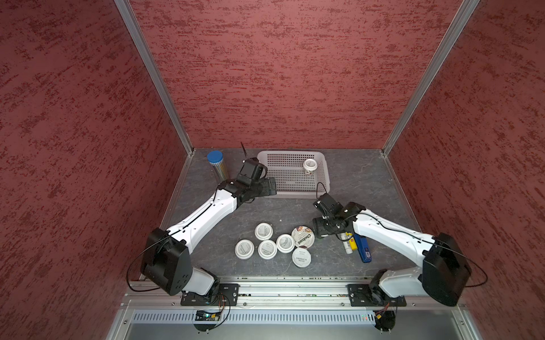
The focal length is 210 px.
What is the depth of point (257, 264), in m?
0.826
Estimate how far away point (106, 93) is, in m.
0.664
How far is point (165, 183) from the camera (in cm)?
102.4
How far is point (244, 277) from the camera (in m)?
0.820
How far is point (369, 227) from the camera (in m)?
0.541
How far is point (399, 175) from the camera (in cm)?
115.6
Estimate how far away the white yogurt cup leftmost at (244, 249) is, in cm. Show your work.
Edges: (235, 244), (253, 254)
Real span ≈ 8.1 cm
Apparent span = sqrt((253 - 235)^2 + (254 - 244)^2) = 21 px
Distance from the camera = focal length * real span / apparent span = 210 * 8.1 / 21 = 81.0 cm
